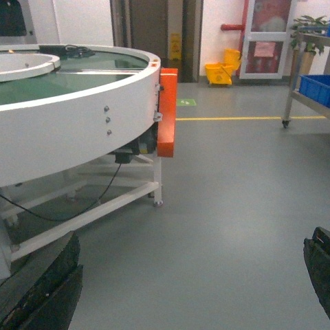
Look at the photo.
<question>Please report the distance between the lens and the spot at pixel (59, 109). [centimetres]</question>
<answer>~87.8 cm.</answer>
<question>Between the spot at pixel (90, 97) and the spot at pixel (155, 210), which is at greater depth?</question>
<answer>The spot at pixel (155, 210).</answer>
<question>I want to know how far the spot at pixel (90, 97) is from the spot at pixel (91, 143). [centimetres]</question>
<answer>~16.0 cm.</answer>
<question>The spot at pixel (91, 143) or the spot at pixel (16, 145): which one is nearer the camera?</question>
<answer>The spot at pixel (16, 145).</answer>
